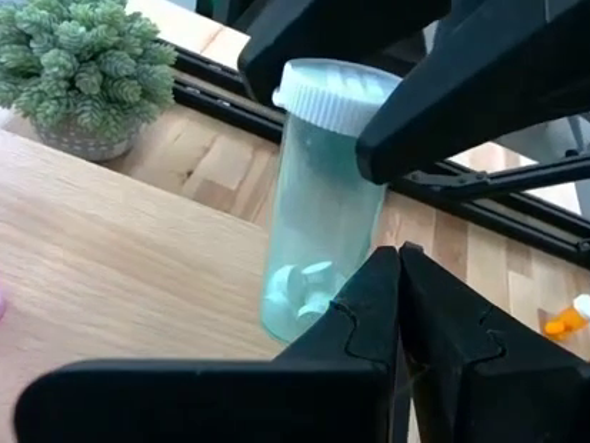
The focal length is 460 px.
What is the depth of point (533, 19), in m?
0.087
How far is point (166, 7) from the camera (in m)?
0.619
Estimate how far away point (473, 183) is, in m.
0.535
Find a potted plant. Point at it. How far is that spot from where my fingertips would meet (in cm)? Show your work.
Where the fingertips would meet: at (405, 270), depth ≈ 11.0 cm
Potted plant: at (76, 62), depth ≈ 34.3 cm
Ahead = object depth − fingertip depth = 34.3 − 11.0 = 23.3 cm
Right of the fingertips ≈ -22.4 cm
Down from the fingertips ≈ -11.4 cm
Distance = √(ahead² + right² + down²) = √(23.3² + (-22.4)² + (-11.4)²) = 34.3 cm
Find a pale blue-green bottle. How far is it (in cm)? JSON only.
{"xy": [333, 93], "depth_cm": 9.2}
